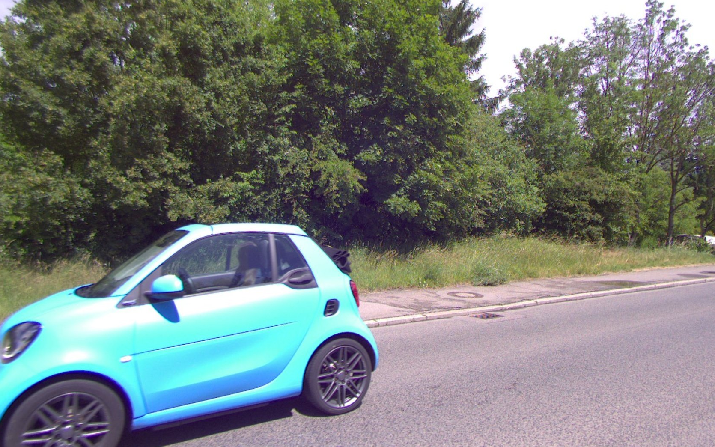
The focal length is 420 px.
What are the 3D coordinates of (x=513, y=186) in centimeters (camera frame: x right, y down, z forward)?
(643, -148, 1745)

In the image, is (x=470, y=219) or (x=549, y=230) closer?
(x=470, y=219)

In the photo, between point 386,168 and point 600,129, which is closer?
point 386,168

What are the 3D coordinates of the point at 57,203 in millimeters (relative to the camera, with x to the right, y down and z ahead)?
(-6893, -444, 9519)

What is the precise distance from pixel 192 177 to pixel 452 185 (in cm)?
871

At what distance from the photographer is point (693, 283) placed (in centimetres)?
1175

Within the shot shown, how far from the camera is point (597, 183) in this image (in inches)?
817

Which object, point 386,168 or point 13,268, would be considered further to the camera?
point 386,168

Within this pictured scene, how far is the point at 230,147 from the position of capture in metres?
11.1

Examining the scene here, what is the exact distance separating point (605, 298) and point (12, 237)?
13.1 metres

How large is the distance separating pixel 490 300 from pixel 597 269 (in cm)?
758

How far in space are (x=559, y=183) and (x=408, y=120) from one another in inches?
454

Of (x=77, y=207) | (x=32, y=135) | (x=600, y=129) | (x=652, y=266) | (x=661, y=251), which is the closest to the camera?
(x=77, y=207)

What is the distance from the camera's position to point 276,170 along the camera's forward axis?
1143cm

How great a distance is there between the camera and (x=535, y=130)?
69.0 feet

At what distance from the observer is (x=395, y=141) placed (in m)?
12.5

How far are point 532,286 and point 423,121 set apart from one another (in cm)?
560

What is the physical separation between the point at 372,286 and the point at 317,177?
360 inches

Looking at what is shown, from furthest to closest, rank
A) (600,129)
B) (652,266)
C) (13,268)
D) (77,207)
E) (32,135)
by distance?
(600,129), (652,266), (32,135), (77,207), (13,268)

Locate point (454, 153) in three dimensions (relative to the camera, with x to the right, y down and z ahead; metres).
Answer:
(3.81, -2.64, 16.63)

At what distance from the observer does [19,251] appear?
29.7 ft

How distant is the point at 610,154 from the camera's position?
21813 mm

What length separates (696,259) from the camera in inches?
707
